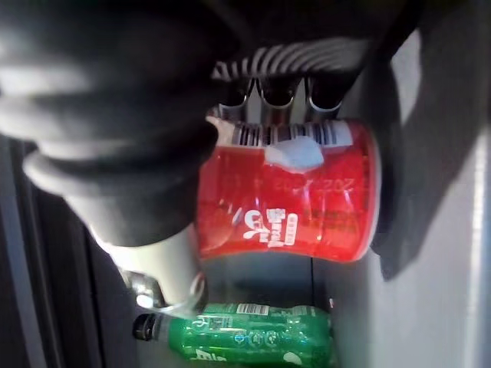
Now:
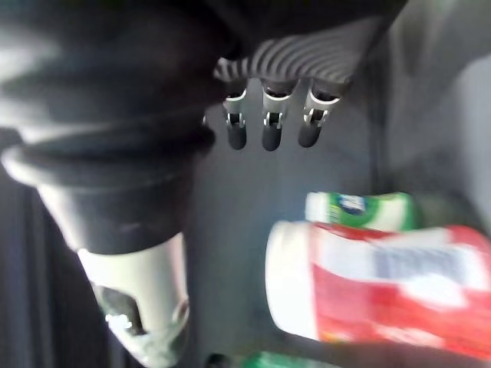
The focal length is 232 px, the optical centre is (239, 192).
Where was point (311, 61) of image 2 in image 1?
on the gripper
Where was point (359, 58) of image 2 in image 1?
on the gripper
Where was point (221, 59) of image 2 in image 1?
on the gripper
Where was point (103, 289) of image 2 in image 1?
on the gripper
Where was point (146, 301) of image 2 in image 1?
on the gripper
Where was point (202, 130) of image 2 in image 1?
on the gripper
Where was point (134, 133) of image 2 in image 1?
on the gripper
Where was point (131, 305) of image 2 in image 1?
on the gripper
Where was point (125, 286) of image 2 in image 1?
on the gripper
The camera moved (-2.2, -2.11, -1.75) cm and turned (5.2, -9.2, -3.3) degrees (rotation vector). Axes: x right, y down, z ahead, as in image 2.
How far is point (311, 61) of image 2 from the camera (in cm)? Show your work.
In image 1: it moves with the camera, so can't triangulate
Depth ≈ 6.8 cm
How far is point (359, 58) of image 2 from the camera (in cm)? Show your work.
In image 1: it moves with the camera, so can't triangulate
Depth ≈ 7.0 cm
